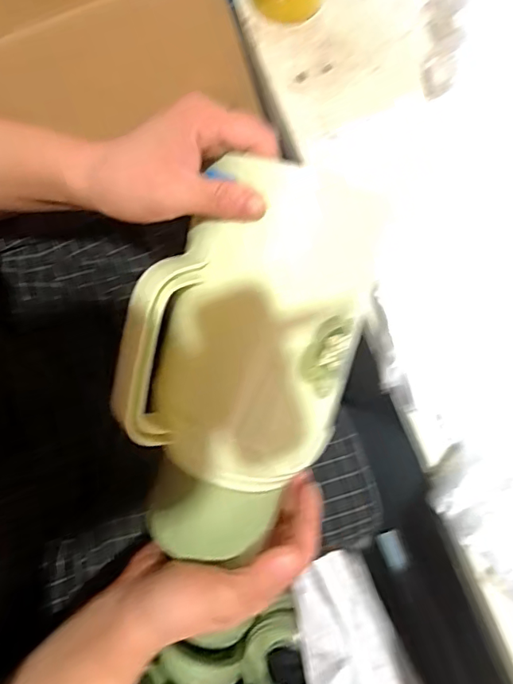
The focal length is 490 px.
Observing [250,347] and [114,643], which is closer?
[250,347]

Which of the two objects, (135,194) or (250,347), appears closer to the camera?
(135,194)

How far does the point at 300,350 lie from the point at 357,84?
38.6 cm

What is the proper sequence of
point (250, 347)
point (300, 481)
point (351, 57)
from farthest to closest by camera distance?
point (351, 57) > point (300, 481) > point (250, 347)

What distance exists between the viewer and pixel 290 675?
86.7cm

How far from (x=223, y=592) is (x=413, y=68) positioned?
540mm

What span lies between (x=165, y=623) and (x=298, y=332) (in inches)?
7.87

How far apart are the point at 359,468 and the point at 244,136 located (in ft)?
1.03

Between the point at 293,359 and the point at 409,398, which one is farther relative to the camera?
the point at 409,398

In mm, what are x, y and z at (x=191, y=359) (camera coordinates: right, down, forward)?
(-43, 8, 320)

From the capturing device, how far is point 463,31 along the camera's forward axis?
0.48 metres

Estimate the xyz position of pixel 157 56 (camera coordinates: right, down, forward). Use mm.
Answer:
(-121, -344, 531)

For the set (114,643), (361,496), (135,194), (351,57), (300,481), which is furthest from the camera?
(351,57)

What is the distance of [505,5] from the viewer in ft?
1.58

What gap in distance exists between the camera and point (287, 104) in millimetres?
525

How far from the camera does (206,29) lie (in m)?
0.52

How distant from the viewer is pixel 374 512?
1.535ft

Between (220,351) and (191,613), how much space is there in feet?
0.52

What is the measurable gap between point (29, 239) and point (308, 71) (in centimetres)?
35.9

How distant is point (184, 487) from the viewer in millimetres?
362

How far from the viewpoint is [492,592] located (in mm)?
515

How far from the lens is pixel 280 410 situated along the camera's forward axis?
31.4cm

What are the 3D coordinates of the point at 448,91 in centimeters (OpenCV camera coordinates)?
(20.1, -26.5, 48.9)
